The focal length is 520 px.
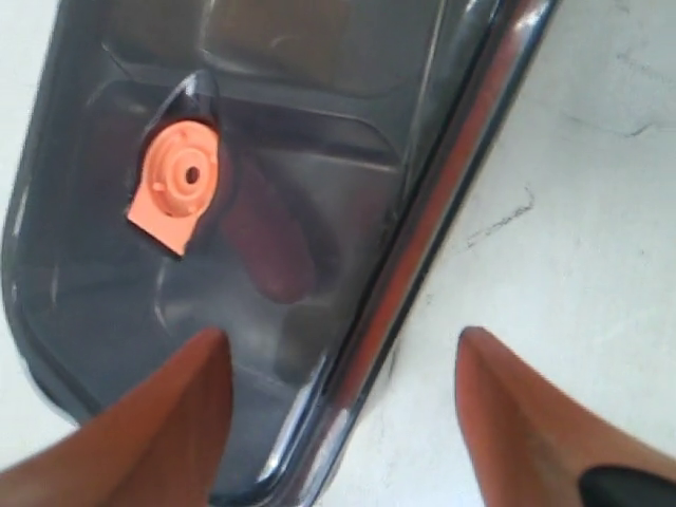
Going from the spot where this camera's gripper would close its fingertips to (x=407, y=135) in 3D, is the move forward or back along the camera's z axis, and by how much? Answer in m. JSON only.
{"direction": "forward", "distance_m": 0.024}

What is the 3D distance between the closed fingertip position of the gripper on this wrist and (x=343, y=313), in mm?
86

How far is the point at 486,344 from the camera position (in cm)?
10.5

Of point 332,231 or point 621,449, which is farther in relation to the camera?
point 332,231

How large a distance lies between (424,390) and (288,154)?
0.108 m

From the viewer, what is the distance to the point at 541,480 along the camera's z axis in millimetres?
75

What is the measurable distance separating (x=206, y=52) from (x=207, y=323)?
0.403 feet

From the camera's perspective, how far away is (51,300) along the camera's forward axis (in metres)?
0.213

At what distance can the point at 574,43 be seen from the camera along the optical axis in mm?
172

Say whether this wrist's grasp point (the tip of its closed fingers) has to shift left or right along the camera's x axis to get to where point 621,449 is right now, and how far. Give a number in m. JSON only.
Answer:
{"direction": "right", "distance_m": 0.037}

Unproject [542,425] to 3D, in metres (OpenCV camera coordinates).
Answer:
(0.030, 0.029, 0.078)

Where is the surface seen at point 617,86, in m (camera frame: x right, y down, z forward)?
(0.089, -0.046, 0.166)

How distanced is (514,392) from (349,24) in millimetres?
164

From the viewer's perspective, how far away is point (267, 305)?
8.71 inches

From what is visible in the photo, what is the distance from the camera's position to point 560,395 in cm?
8.7

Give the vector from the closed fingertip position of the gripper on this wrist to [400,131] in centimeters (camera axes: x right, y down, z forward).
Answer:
(1.6, -5.9, 2.6)

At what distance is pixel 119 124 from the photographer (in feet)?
0.708

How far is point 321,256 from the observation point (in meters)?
0.210

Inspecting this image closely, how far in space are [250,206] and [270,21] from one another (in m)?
0.081

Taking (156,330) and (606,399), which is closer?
(606,399)

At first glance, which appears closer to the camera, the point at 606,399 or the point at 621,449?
the point at 621,449

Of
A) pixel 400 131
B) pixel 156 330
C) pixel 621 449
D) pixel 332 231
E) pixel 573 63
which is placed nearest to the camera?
pixel 621 449

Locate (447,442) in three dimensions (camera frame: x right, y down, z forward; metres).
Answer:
(0.040, 0.076, 0.187)

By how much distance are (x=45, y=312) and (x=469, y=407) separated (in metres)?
0.178

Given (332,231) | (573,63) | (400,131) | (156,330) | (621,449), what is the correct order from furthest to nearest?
(156,330), (332,231), (573,63), (400,131), (621,449)

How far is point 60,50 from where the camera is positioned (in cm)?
19.6

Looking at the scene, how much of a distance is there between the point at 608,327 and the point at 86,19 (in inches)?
8.42
